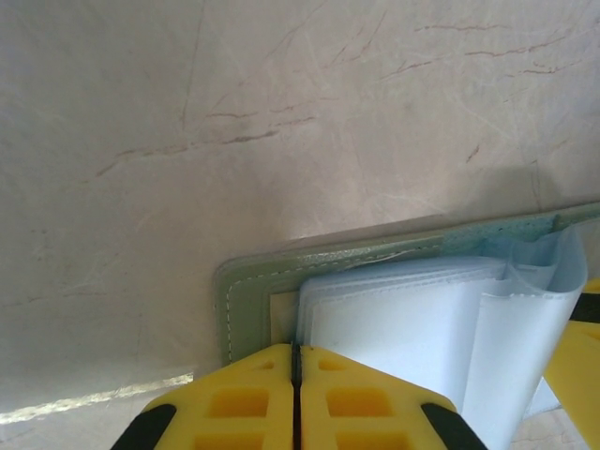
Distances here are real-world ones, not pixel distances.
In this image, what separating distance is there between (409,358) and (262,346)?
4.3 centimetres

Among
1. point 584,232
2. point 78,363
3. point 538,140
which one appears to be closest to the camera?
point 78,363

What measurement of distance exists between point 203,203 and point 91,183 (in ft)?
0.064

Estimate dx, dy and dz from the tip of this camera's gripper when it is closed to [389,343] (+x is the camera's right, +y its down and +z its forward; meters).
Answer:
(0.025, -0.004, 0.006)

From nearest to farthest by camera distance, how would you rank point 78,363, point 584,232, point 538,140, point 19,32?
point 19,32 → point 78,363 → point 538,140 → point 584,232

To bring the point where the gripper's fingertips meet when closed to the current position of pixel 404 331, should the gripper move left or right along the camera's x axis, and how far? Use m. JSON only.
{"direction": "right", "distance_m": 0.029}

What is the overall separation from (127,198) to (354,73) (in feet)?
0.158

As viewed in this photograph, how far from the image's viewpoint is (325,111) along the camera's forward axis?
0.236ft

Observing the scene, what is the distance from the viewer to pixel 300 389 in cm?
6.8

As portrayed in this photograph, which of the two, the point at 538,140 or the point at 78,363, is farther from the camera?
the point at 538,140

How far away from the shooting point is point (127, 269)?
0.234 ft

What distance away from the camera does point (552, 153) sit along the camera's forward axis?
102mm

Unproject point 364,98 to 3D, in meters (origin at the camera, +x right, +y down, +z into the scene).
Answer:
(0.014, -0.026, 0.074)

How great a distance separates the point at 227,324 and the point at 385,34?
70 millimetres

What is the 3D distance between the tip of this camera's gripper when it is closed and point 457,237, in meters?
0.054

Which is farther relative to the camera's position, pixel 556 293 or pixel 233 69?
pixel 556 293

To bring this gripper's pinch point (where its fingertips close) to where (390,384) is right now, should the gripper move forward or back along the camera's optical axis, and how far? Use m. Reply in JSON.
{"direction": "back", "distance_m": 0.024}

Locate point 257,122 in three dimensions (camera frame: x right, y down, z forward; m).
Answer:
(-0.007, -0.019, 0.068)

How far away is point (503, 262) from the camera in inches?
3.94

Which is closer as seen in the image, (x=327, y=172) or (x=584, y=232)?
(x=327, y=172)

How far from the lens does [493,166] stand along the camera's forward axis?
0.096 m

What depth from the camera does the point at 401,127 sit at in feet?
0.263

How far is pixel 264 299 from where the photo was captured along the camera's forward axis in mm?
85

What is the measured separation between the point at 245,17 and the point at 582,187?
11.5 cm

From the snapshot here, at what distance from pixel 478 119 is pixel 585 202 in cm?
6.3

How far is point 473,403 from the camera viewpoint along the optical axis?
4.62 inches

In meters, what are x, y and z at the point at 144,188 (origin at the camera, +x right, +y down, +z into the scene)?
(-0.027, -0.007, 0.066)
